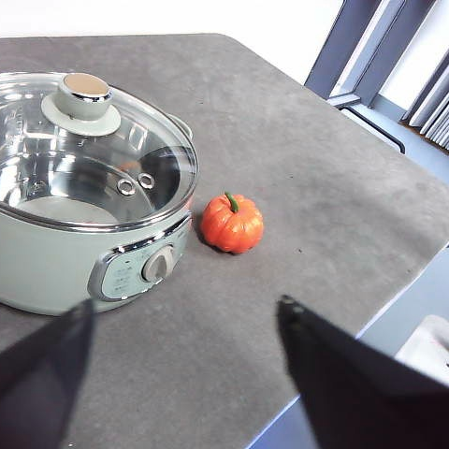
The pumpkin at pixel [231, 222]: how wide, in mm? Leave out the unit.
78
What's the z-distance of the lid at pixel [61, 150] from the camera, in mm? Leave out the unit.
484
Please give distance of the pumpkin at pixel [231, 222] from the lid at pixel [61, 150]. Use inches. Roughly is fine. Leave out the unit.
9
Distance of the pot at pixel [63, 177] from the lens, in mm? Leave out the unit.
510
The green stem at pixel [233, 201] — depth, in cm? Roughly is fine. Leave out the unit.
54
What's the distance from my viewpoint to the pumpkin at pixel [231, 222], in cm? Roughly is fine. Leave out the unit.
53
